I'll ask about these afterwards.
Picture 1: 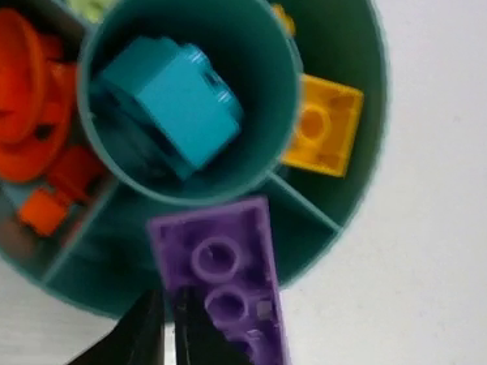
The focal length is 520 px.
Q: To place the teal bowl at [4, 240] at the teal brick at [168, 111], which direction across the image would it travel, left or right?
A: right
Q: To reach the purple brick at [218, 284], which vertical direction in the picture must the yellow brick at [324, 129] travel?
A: down
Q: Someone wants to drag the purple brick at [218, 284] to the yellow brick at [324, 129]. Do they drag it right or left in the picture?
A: right
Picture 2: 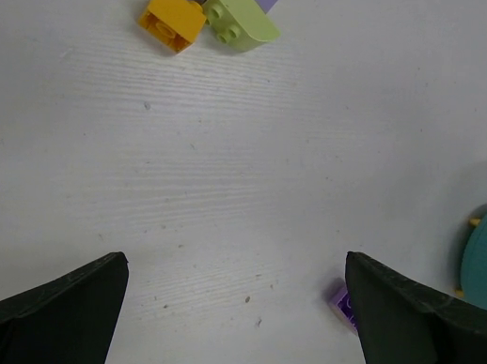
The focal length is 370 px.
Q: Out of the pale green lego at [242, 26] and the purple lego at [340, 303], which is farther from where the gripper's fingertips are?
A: the purple lego
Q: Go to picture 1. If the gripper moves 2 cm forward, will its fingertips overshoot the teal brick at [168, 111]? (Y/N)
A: N
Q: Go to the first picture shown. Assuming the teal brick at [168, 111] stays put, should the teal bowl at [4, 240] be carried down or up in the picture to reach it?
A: up
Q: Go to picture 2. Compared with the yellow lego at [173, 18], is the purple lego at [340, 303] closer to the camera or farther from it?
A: farther
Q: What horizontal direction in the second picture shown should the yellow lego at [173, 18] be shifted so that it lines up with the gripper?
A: right
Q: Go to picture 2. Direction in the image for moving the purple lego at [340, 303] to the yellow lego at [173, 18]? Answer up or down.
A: up
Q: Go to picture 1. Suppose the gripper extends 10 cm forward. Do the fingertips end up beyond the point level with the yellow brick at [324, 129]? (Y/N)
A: Y
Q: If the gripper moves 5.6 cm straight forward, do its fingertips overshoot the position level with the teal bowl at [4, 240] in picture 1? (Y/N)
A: Y
